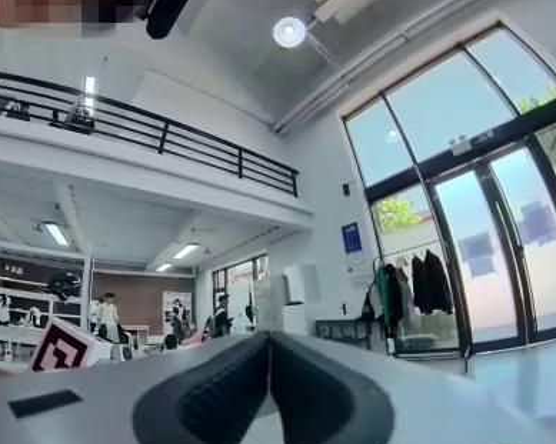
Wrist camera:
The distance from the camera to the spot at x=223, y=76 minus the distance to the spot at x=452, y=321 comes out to 1.8 m.
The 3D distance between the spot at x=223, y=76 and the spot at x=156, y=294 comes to 6.3 m.
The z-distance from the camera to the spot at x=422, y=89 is 2.9 m.
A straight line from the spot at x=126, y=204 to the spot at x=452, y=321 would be 4.8 m long.
